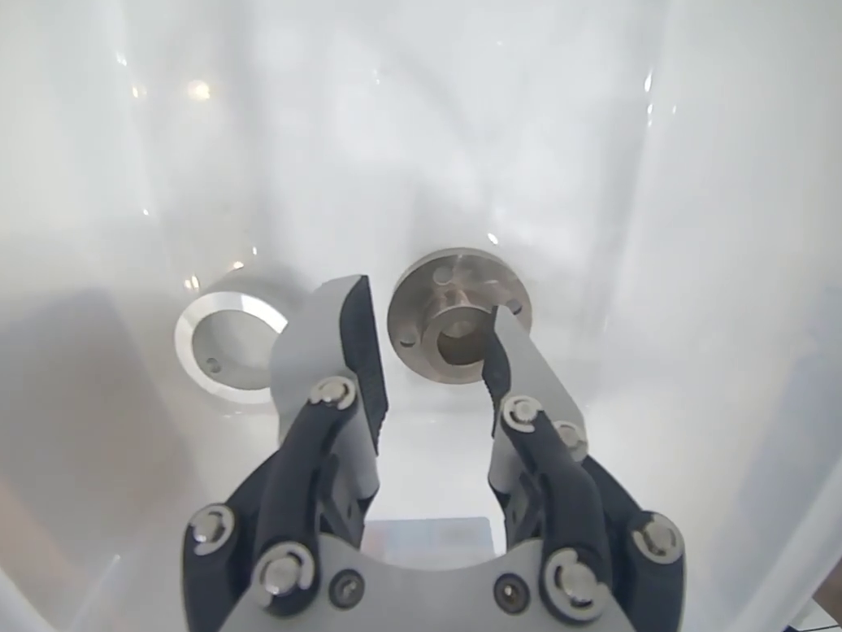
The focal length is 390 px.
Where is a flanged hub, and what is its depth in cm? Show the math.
Pixel: (453, 285)
Endpoints: (403, 362), (506, 265)
Span in pixels = sqrt((506 - 403)^2 + (362 - 265)^2) = 141 px
Real span ≈ 5.1 cm
Distance = focal length * real span / span in pixels = 390 * 5.1 / 141 = 14.1 cm
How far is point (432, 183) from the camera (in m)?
0.133
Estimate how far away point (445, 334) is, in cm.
14.0
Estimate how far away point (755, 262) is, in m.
0.143
